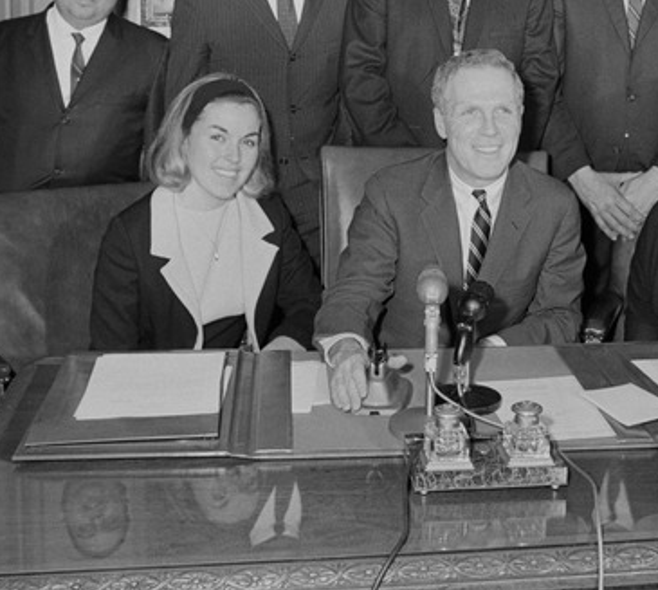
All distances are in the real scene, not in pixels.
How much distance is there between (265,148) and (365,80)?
0.73 meters

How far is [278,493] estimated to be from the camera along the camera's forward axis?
1981 mm

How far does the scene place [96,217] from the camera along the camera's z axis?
318 cm

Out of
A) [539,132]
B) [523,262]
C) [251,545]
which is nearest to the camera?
[251,545]

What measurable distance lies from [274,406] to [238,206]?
93cm

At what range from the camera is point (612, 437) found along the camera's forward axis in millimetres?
2092

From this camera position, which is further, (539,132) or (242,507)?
(539,132)

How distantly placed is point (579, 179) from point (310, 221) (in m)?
0.84

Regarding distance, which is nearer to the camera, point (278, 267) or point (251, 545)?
point (251, 545)

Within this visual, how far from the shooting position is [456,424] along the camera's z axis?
2015mm

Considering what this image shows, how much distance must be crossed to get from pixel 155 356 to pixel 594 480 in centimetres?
95

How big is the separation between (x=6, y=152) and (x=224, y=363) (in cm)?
175

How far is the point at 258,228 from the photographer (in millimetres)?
3106

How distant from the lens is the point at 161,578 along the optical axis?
71.2 inches

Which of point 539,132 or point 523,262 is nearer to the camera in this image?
point 523,262

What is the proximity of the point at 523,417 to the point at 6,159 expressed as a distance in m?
2.37

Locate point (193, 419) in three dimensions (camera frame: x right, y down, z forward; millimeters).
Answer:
(-218, 200, 2165)

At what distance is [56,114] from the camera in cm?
390

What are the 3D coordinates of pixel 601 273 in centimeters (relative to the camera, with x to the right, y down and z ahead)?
(79, -6, 370)

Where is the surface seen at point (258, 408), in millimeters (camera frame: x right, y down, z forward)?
(-119, 193, 2276)

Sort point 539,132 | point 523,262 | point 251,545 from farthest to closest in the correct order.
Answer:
1. point 539,132
2. point 523,262
3. point 251,545

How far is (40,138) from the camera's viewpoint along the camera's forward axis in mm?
3902

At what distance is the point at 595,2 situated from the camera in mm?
3745
